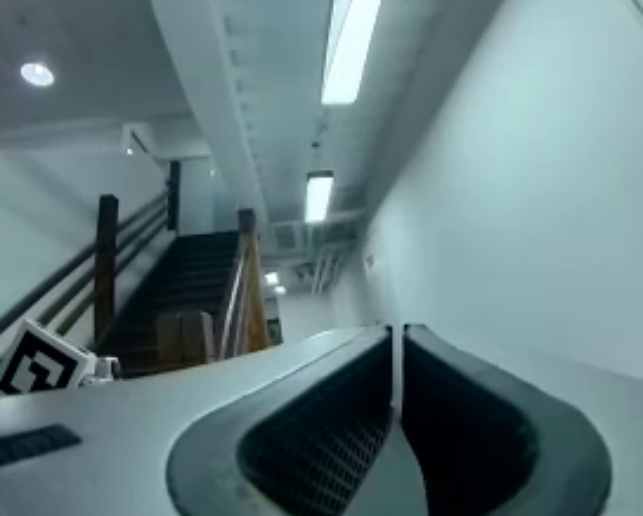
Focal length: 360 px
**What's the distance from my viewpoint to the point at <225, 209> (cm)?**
around 474.6 centimetres

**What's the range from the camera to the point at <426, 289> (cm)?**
around 253.5 centimetres

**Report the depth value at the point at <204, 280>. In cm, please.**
around 412.3 centimetres

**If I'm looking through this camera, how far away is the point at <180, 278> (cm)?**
around 422.7 centimetres

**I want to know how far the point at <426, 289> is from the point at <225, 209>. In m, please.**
around 3.105 metres

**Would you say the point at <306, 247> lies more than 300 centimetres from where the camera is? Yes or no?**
yes

